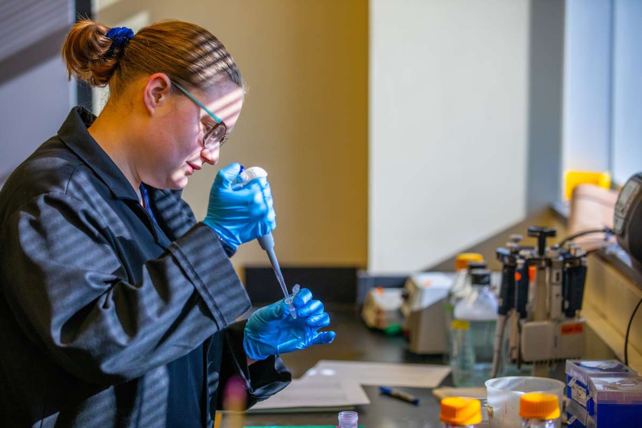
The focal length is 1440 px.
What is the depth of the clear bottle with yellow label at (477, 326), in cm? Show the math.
Edge pixels: (483, 266), (467, 386)
Actual size ≈ 22.2 cm
Size in the image = √((483 − 467)² + (386 − 266)²) = 121 px
Depth = focal length × actual size / size in the image = 1440 × 22.2 / 121 = 264.2 cm
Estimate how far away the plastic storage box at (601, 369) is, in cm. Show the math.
Edge pixels: (565, 374), (637, 374)
Actual size ≈ 10.3 cm
Size in the image = 637 − 565 = 72 px
Depth = focal length × actual size / size in the image = 1440 × 10.3 / 72 = 206.0 cm
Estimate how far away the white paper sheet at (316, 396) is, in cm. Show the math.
Edge pixels: (254, 405), (370, 402)
Actual size ≈ 20.1 cm
Size in the image = √((370 − 254)² + (405 − 402)²) = 116 px
Depth = focal length × actual size / size in the image = 1440 × 20.1 / 116 = 249.5 cm
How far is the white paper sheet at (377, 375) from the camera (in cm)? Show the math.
Edge pixels: (306, 371), (446, 377)
Actual size ≈ 25.8 cm
Size in the image = √((446 − 306)² + (377 − 371)²) = 140 px
Depth = focal length × actual size / size in the image = 1440 × 25.8 / 140 = 265.4 cm
